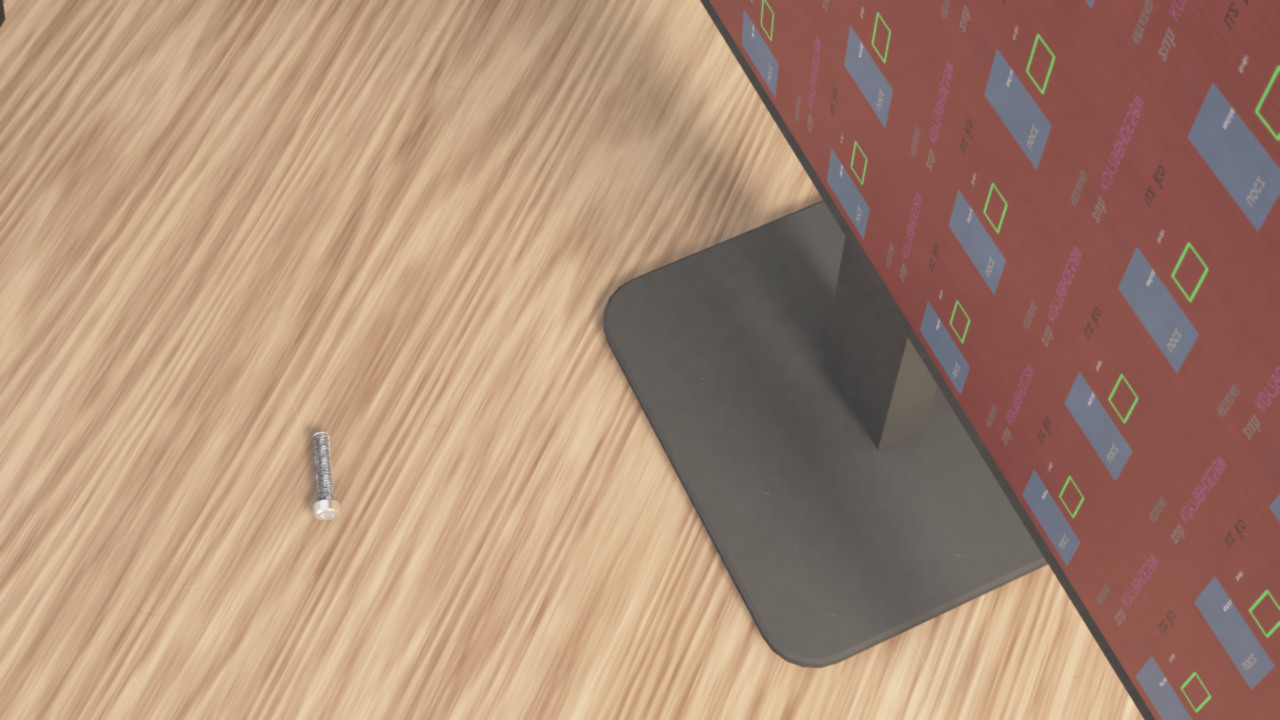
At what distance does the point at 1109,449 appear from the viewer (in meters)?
0.573

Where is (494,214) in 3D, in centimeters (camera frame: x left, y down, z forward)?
(7.6, -7.6, 91.7)

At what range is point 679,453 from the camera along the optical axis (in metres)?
0.842

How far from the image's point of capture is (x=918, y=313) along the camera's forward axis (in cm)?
68.8

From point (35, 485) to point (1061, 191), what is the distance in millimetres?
536

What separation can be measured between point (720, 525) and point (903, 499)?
87 millimetres

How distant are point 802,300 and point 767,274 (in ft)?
0.075

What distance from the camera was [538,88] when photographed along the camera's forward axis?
95.4 centimetres

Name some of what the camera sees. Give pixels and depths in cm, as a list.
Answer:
- monitor (1035, 310): 58.4 cm

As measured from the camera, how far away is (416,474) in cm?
84.9

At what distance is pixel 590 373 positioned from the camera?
873mm

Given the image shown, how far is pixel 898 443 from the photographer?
84.3 cm

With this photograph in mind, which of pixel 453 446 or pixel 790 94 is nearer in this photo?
pixel 790 94

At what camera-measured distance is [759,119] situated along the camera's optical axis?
94.3 cm

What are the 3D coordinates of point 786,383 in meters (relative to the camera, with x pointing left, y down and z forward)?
(-0.071, 0.011, 0.859)

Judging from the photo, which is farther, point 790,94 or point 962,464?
point 962,464

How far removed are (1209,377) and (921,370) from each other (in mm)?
289
